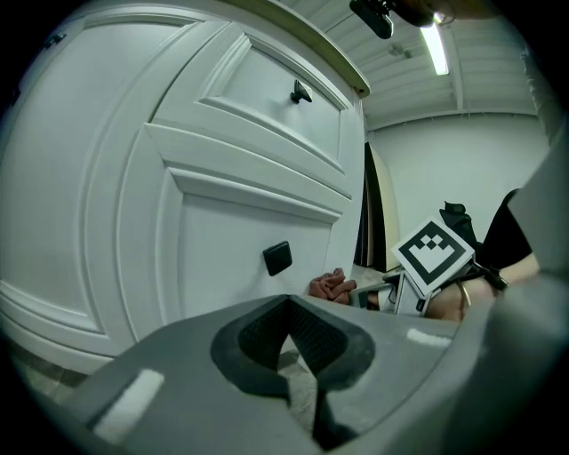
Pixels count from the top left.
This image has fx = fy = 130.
Tell me: the spot at pixel x=385, y=147 or the spot at pixel x=317, y=137, which is nearer the camera?
spot at pixel x=317, y=137
Quick one: depth of the cloth at x=331, y=286 (cm)? No need to be exact. Digits only.
18
Figure out whether the spot at pixel x=385, y=199 or the spot at pixel x=313, y=159 is nearer the camera.
spot at pixel x=313, y=159
Camera distance of the spot at pixel x=188, y=262 (cm)? No need to be exact. Digits only.
10
Taking 50 cm as the threshold, is the spot at pixel x=336, y=235 beyond it from the camera? Reply YES or NO.
NO
How long would a straight line from the cloth at x=331, y=286 to the spot at pixel x=317, y=137 be (cm)? No need to be exact. Digits only.
22
Are the camera and the spot at pixel x=364, y=219 separated by more than 400 cm? Reply YES or NO.
NO
Distance between the spot at pixel x=313, y=159 and the spot at pixel x=188, y=262 please
(Unit: cm) No need to be exact. Digits only.
19
